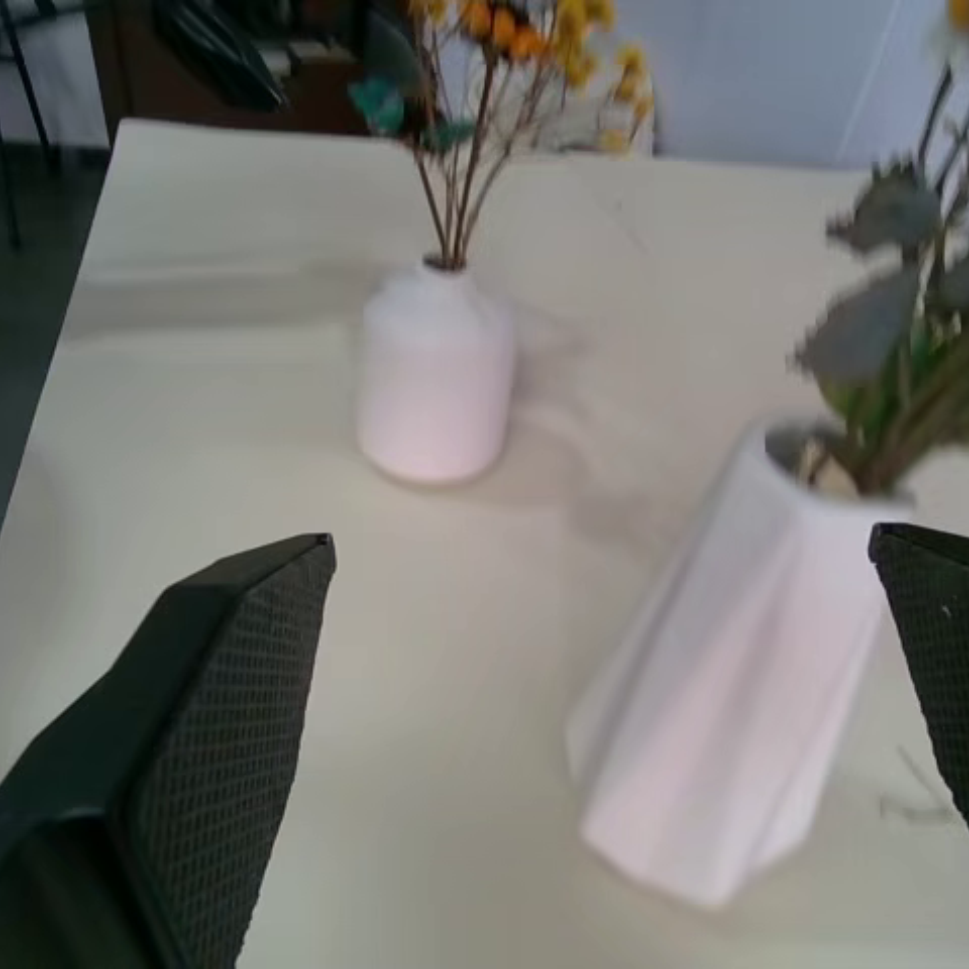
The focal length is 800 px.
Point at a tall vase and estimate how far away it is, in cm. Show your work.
Position in the image: (739, 677)
Edge pixels: (649, 600), (846, 722)
Size in the image = √((846 - 649)² + (722 - 600)²) = 232 px
Actual size ≈ 5.6 cm
Depth = focal length · actual size / size in the image = 800 · 5.6 / 232 = 19.3 cm
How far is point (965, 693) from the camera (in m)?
0.082
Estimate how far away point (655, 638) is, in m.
0.207
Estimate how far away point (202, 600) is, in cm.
7.4
